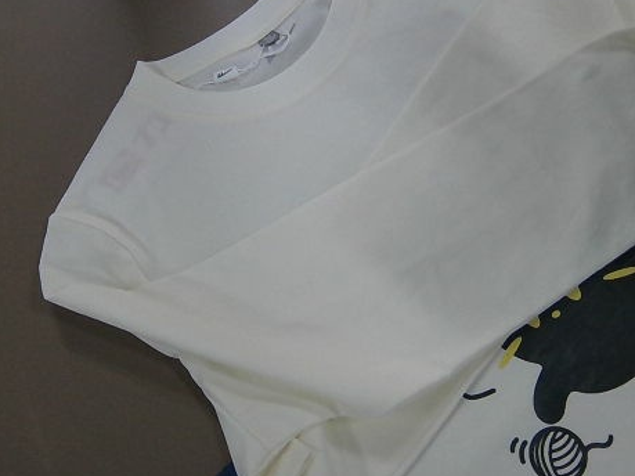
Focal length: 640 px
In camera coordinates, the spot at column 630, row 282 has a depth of 398 mm.
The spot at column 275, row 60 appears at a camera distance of 470 mm.
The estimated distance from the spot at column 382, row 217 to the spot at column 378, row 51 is 130 mm.
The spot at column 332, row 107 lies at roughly 455 mm from the camera.
